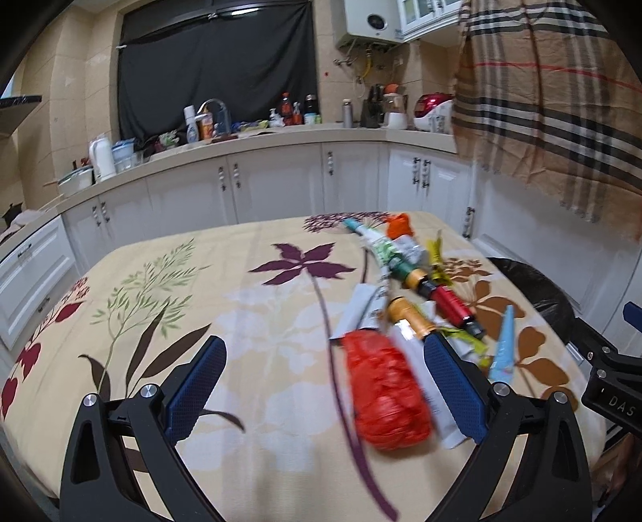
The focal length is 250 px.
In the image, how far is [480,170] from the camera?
23.71 inches

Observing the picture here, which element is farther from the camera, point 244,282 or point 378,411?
point 244,282

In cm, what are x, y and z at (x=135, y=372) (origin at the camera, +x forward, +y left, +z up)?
(17.1, 18.5, -10.1)

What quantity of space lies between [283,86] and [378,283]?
5.452 feet

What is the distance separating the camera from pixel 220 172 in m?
1.00

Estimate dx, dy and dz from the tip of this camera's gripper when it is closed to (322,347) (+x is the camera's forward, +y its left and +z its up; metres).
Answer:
(0.079, 0.001, -0.034)

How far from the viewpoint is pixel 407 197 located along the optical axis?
1068 mm

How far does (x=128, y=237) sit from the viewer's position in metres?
1.00

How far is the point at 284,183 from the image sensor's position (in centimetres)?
110.6

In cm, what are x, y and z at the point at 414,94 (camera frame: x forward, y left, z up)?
(118.6, -56.8, 110.1)

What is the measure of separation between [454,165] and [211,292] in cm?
82.9

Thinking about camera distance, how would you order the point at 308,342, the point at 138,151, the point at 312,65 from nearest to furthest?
the point at 308,342
the point at 138,151
the point at 312,65

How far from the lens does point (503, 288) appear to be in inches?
9.93

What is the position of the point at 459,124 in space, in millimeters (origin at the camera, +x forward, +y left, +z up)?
(532, -382, 410)

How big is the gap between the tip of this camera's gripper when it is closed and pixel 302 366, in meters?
0.08

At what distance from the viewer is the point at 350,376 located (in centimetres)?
15.1

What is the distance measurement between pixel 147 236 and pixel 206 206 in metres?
0.38

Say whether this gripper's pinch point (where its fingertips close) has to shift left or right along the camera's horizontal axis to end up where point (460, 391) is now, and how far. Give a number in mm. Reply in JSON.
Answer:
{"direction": "right", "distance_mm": 51}

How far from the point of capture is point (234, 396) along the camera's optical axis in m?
0.17

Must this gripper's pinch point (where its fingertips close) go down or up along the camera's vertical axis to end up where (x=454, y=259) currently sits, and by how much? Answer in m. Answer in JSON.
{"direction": "up", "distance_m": 0.049}

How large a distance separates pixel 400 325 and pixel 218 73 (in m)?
1.87

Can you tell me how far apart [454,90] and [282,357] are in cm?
75.2

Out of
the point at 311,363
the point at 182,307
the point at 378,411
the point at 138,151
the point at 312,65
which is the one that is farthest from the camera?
the point at 312,65

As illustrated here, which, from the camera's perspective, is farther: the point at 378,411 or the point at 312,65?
the point at 312,65

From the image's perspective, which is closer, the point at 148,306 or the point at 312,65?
the point at 148,306

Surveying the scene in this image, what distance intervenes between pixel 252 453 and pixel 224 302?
0.18 m

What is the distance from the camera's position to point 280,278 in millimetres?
302
